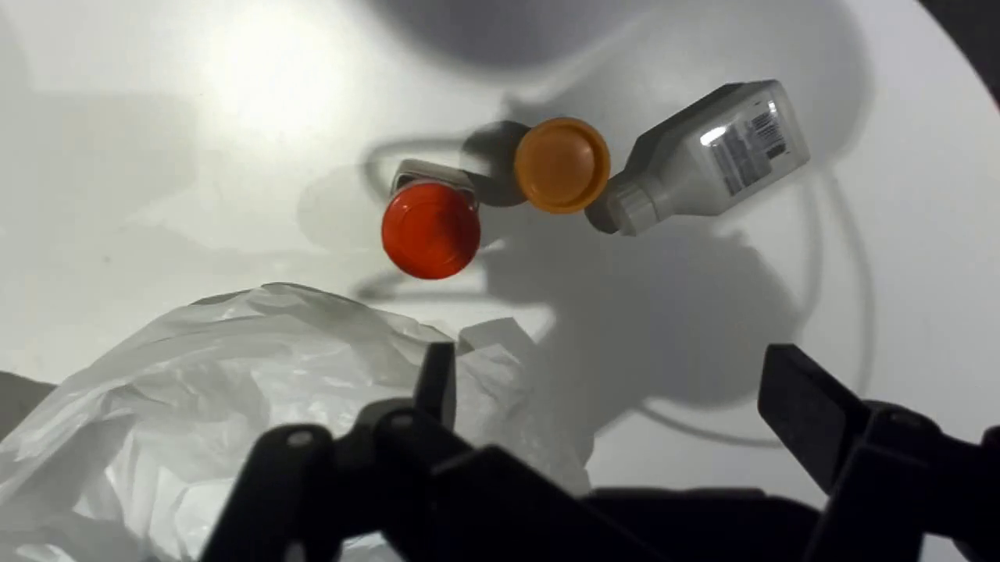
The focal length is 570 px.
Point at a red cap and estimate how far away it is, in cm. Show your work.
Location: (428, 219)
Opposite edges: (382, 231), (480, 231)
Span in the image = 480 − 382 = 98 px
Physical span ≈ 4.6 cm
Distance from the camera = focal length × physical span ÷ span in the image = 570 × 4.6 ÷ 98 = 26.8 cm
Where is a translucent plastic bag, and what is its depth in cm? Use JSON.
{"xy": [272, 356], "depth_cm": 30.7}
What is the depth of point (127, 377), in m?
0.281
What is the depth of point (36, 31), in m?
0.301
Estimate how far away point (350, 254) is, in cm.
36.3
